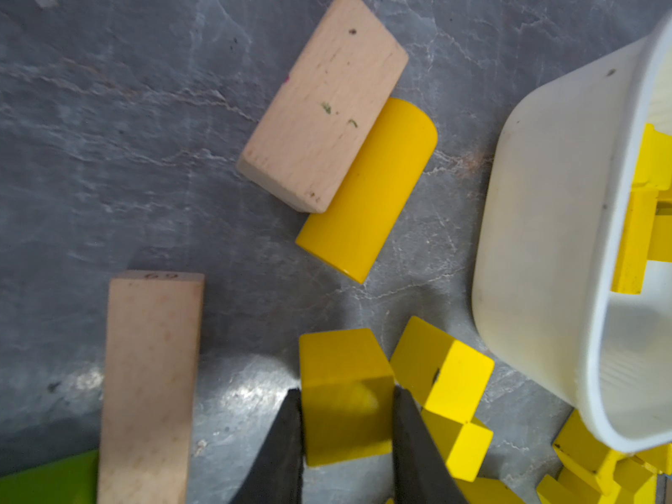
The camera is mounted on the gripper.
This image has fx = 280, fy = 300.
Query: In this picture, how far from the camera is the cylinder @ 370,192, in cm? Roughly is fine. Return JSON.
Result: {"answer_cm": 10}
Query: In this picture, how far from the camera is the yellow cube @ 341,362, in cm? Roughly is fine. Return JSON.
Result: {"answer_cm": 9}
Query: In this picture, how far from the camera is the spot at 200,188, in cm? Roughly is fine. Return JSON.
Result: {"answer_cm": 10}
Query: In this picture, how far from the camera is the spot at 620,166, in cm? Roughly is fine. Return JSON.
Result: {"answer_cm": 9}
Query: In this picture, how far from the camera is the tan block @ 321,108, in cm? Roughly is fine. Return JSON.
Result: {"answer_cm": 9}
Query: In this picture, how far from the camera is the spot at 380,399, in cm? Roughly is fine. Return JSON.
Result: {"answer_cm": 9}
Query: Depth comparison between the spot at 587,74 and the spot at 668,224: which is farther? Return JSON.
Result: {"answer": "spot at 668,224"}
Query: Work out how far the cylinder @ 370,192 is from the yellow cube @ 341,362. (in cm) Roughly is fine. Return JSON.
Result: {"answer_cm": 5}
